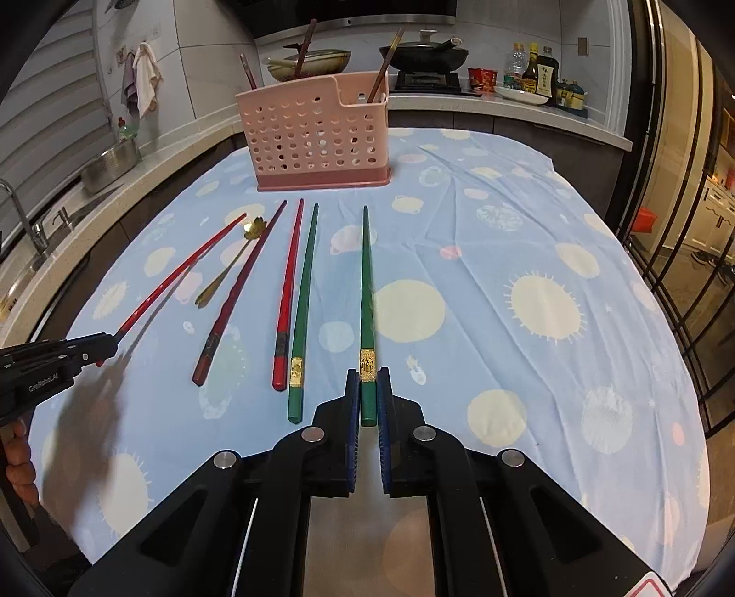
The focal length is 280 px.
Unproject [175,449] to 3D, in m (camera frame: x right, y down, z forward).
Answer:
(-0.120, 0.087, 0.130)

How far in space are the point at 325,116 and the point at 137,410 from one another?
13.24 inches

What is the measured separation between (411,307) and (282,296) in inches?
3.74

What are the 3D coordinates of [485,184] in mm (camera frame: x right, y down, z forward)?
(148, -158, 318)

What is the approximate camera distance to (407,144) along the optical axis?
17.32 inches

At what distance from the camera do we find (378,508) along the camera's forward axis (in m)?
0.111

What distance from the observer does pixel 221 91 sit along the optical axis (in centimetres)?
74.2

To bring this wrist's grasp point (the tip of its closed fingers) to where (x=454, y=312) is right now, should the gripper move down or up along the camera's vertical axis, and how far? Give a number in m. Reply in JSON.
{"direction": "up", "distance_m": 0.034}

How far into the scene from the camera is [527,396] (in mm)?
141

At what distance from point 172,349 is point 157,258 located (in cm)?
16.7

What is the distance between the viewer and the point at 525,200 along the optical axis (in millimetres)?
292

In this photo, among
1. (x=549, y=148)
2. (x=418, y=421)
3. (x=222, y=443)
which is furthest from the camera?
(x=549, y=148)

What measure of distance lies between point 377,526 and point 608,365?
17.9 centimetres

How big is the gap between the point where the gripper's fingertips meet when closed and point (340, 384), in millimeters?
34

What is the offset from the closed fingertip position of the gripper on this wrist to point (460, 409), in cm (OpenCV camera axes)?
(4.8, 1.8, 1.2)

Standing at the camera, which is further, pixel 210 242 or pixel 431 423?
pixel 210 242

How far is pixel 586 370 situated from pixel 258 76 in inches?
61.06

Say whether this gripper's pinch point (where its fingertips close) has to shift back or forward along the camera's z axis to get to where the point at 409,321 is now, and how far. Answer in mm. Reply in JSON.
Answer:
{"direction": "forward", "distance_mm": 56}

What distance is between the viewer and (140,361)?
17.6 centimetres

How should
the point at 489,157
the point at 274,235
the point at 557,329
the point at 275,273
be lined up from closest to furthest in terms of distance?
the point at 557,329 < the point at 275,273 < the point at 274,235 < the point at 489,157

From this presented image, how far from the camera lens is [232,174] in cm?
42.5

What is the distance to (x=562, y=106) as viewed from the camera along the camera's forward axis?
69.8 centimetres

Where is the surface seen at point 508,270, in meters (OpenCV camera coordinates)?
(0.113, -0.031, 0.211)

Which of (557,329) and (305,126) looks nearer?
(557,329)

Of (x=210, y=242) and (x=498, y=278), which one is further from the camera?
(x=210, y=242)

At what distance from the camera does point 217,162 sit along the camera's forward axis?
26.60 inches

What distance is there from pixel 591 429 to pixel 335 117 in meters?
0.365
